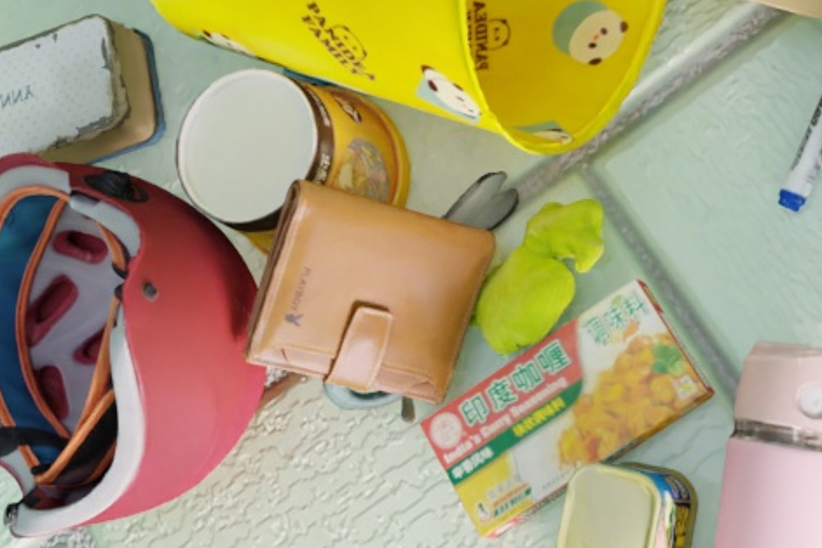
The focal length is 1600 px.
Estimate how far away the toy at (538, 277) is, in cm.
93.4
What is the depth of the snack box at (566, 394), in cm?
92.0
